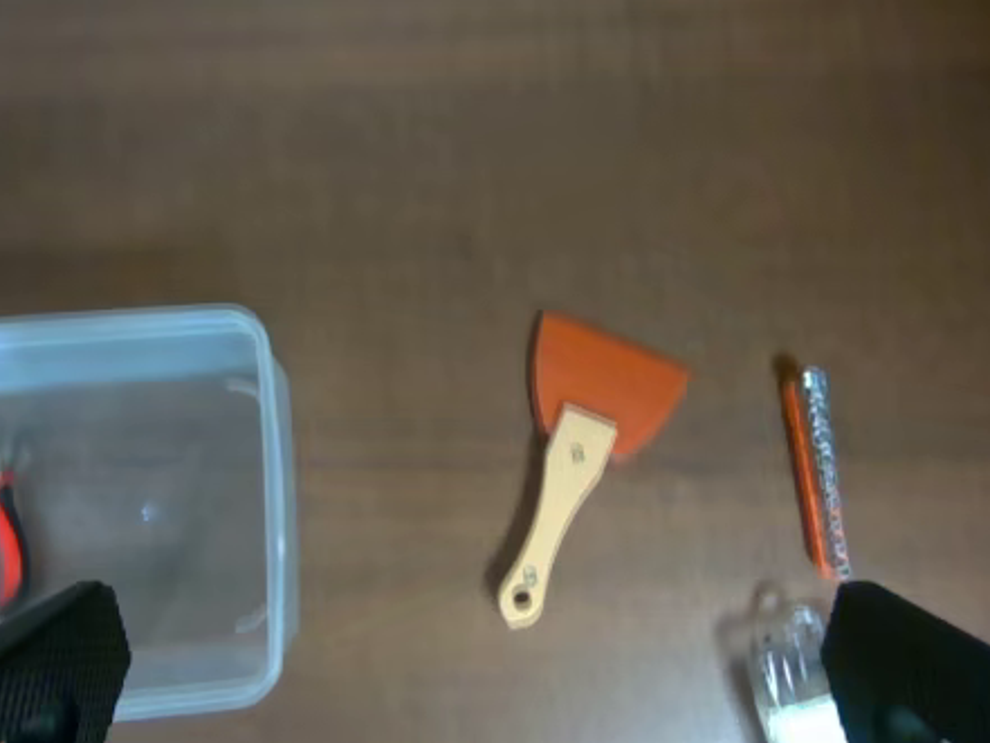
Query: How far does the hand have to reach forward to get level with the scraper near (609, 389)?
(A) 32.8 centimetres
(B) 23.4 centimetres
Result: A
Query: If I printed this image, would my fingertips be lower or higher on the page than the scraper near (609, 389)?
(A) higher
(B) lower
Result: B
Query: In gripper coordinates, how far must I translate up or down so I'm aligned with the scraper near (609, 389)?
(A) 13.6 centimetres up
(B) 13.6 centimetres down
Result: B
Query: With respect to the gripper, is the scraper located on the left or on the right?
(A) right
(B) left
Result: A
